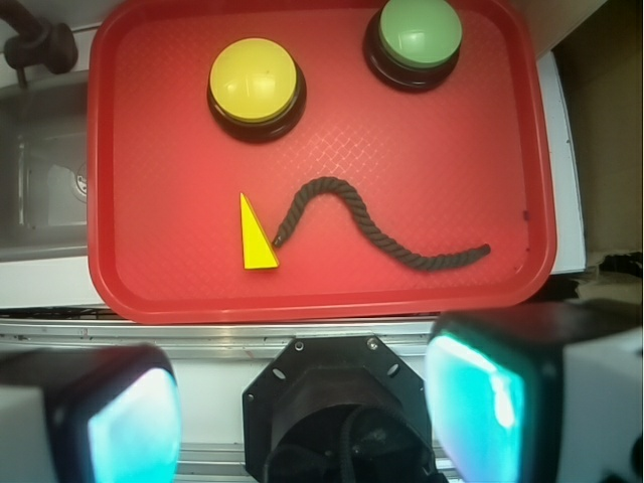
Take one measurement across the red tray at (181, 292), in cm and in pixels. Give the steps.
True size ≈ 41.4 cm
Edges: (88, 162), (547, 162)
Size in the image = 547 - 88 = 459 px
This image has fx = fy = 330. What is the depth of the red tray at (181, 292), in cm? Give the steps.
Depth = focal length * true size / size in the image = 330 * 41.4 / 459 = 29.8 cm
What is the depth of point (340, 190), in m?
0.288
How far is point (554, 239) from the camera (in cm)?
28.6
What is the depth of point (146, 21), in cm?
30.3
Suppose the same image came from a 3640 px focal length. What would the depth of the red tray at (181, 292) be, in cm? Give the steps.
Depth = focal length * true size / size in the image = 3640 * 41.4 / 459 = 328.3 cm
